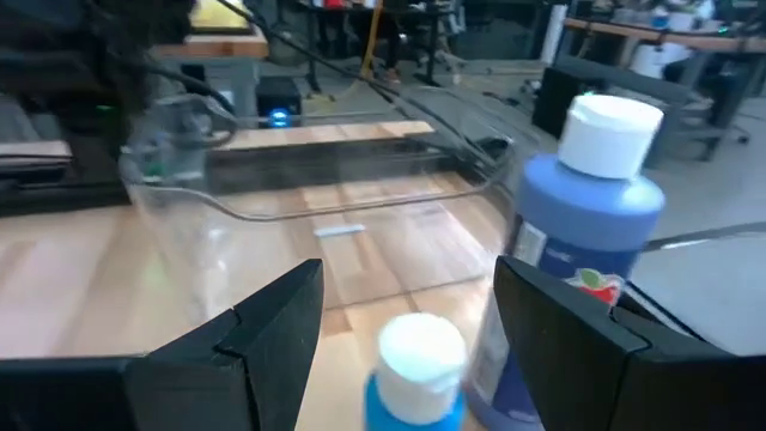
From the camera's view, which of left or right makes the statement 'the tall blue bottle at (587,228) lies to the ___ of the white cap at (419,360)' true? -> right
If the image were rotated 180 degrees in its own plane, which side of the tall blue bottle at (587,228) would the white cap at (419,360) be on, right or left? -> right
If paint floods the photo upward from the bottom, does the white cap at (419,360) stay clear of it longer than the tall blue bottle at (587,228)? -> no
